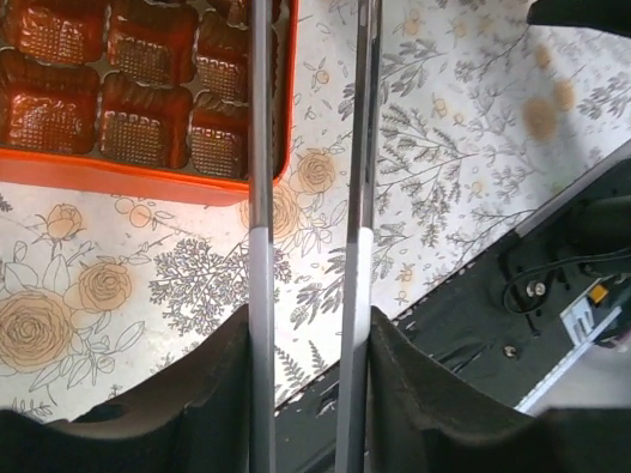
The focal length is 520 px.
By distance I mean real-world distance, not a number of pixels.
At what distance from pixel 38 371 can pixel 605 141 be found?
49.3 centimetres

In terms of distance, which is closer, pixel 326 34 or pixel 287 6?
pixel 287 6

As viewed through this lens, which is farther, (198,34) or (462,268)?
(462,268)

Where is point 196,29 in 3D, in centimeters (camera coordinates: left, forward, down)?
(6.0, 26.5, -10.6)

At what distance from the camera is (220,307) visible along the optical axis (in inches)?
12.05

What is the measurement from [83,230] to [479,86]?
12.29 inches

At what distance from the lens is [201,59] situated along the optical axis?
281 millimetres

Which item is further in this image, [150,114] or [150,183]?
[150,114]

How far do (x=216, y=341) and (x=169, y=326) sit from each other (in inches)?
7.51

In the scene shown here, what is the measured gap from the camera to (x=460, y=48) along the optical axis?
1.334 feet

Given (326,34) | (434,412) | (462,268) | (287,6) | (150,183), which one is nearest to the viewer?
(434,412)

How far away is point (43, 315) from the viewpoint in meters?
0.265

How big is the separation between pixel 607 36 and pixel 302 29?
0.328 meters

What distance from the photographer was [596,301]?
1.491ft

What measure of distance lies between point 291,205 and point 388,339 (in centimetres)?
22.5

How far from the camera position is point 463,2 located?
1.351ft

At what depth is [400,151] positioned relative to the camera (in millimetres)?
373

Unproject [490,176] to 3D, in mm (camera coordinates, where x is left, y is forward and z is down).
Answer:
(-140, 411, -48)

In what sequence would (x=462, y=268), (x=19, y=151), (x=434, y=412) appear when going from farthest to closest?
(x=462, y=268) → (x=19, y=151) → (x=434, y=412)

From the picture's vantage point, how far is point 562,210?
0.440 m

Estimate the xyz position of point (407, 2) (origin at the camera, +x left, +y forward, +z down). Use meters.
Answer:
(-0.069, 0.386, -0.174)

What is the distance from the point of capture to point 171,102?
0.275m
